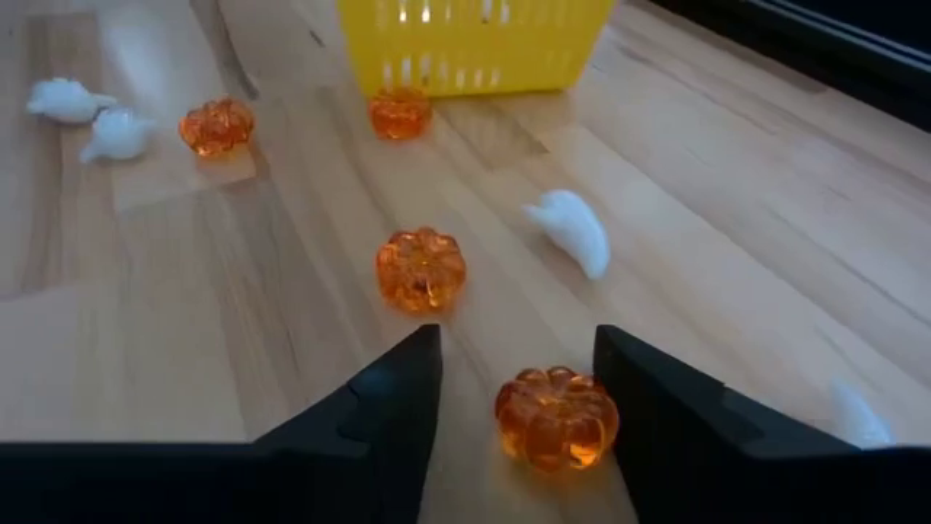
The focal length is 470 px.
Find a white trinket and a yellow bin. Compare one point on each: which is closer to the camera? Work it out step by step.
White trinket: at (572, 230), depth ≈ 13.1 cm
Yellow bin: at (473, 35), depth ≈ 17.9 cm
Compare the depths: 13.1 < 17.9
Closer to the camera: white trinket
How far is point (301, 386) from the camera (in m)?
0.099
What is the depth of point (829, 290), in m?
0.125
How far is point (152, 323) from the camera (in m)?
0.110
